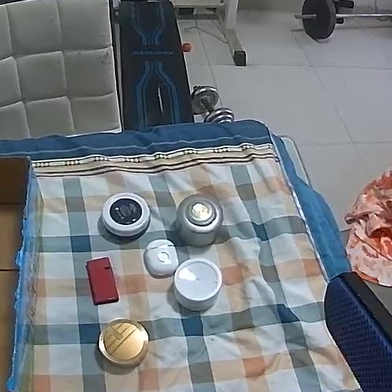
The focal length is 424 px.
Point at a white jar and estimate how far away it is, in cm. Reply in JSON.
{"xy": [197, 284], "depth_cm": 56.6}
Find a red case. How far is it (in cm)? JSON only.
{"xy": [102, 281], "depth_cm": 59.2}
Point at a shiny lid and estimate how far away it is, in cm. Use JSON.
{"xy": [199, 218], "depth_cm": 63.4}
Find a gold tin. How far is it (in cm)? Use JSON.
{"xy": [123, 343], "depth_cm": 51.5}
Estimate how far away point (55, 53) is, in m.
1.049
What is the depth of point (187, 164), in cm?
72.5
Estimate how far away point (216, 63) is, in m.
2.151
